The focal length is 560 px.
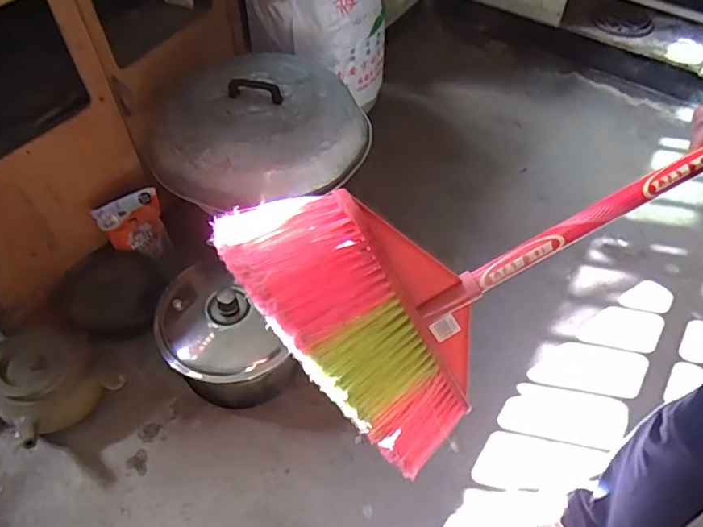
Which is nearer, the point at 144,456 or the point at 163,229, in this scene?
the point at 144,456

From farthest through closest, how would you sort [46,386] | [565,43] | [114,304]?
[565,43] > [114,304] > [46,386]

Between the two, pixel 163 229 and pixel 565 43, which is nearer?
pixel 163 229

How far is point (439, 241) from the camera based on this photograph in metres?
1.354

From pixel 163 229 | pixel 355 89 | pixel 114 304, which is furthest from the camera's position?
pixel 355 89

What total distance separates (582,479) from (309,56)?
955 mm

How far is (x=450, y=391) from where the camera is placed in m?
0.562

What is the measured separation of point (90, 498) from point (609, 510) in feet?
2.735

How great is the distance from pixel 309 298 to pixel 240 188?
56.6 centimetres

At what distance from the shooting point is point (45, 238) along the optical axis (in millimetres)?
1067

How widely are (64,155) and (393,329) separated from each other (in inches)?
31.79

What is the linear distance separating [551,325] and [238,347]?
642 millimetres

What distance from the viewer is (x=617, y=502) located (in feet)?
2.518

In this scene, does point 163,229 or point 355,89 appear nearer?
point 163,229

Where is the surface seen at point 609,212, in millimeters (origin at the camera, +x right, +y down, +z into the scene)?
(231, -46, 502)

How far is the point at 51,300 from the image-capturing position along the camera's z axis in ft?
3.651

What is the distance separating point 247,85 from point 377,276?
719 millimetres

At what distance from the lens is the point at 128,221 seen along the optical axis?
3.719 feet

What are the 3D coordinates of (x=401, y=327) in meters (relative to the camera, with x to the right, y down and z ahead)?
(0.044, 0.056, 0.491)

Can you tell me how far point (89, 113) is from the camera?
1.012 m

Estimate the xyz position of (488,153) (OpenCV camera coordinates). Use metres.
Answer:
(0.372, -0.298, 1.514)

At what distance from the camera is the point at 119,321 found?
1055 millimetres

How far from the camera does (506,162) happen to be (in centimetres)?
149.2
